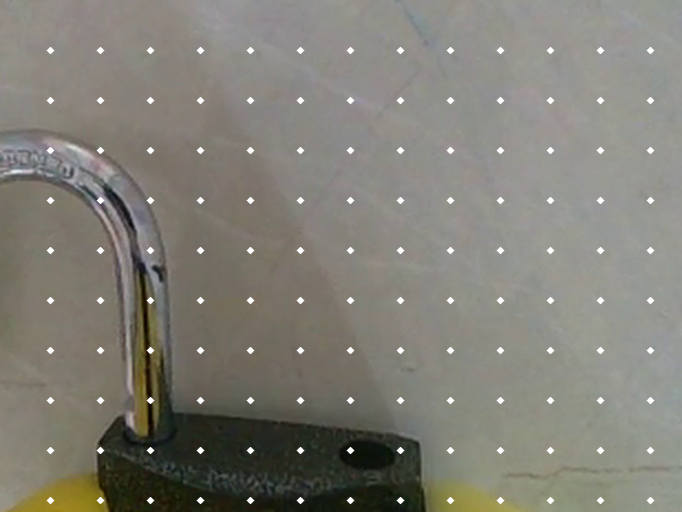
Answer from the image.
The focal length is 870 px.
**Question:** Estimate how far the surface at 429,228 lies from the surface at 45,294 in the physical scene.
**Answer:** The distance is about 42 millimetres.

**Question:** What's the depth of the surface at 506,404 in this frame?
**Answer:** Roughly 95 millimetres from the viewpoint.

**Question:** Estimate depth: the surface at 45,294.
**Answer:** Approximately 93 millimetres.

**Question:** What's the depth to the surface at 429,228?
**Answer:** Somewhere near 91 millimetres.

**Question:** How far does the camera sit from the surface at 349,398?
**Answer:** That's 95 millimetres.

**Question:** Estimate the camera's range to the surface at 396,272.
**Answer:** Maybe 92 millimetres.

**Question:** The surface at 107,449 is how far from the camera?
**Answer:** Roughly 85 millimetres from the viewpoint.

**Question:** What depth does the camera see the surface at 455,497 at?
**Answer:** Close to 89 millimetres.

